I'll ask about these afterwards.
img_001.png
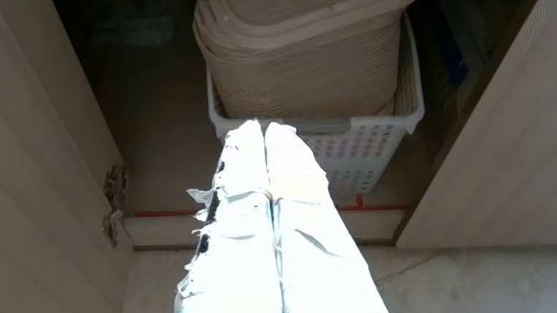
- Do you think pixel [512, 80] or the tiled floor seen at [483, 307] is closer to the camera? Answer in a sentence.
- Of the two, pixel [512, 80] and the tiled floor seen at [483, 307], the one nearest the camera is pixel [512, 80].
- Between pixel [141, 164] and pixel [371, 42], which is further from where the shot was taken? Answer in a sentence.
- Between pixel [371, 42] and pixel [141, 164], the greater distance from the camera belongs to pixel [141, 164].
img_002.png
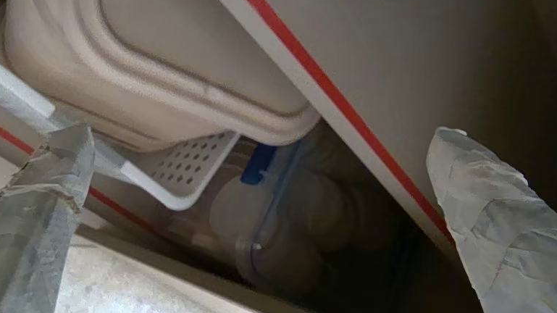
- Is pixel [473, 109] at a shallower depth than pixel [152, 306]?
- yes
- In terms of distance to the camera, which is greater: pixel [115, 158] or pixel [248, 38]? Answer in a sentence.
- Of pixel [115, 158] and pixel [248, 38], the more remote from the camera is pixel [115, 158].
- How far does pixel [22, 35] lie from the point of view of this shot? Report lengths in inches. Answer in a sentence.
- Pixel [22, 35] has a depth from the camera of 13.5 inches.
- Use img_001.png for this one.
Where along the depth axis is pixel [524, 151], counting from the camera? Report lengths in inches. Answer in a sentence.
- Pixel [524, 151] is at a depth of 20.3 inches.
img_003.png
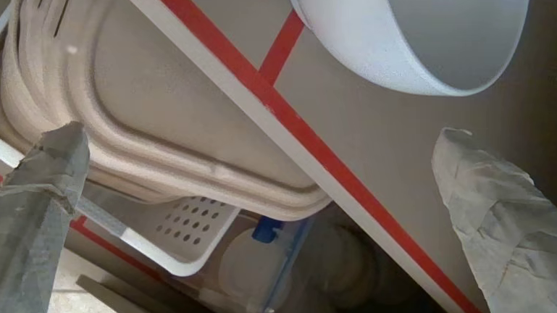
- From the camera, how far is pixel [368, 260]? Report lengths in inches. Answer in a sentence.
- Pixel [368, 260] sits 23.2 inches from the camera.
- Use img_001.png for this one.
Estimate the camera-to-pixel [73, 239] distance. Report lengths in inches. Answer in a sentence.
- Seen from the camera, pixel [73, 239] lies at a depth of 18.6 inches.
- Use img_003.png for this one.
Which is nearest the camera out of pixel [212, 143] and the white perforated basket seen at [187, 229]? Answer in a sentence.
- Looking at pixel [212, 143] and the white perforated basket seen at [187, 229], what sits nearer the lens is pixel [212, 143].
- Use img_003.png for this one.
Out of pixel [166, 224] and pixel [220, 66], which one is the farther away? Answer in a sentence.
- Of pixel [166, 224] and pixel [220, 66], the camera is farther from pixel [166, 224].
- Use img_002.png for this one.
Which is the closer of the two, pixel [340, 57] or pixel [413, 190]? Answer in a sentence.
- Of pixel [340, 57] and pixel [413, 190], the camera is closer to pixel [340, 57].
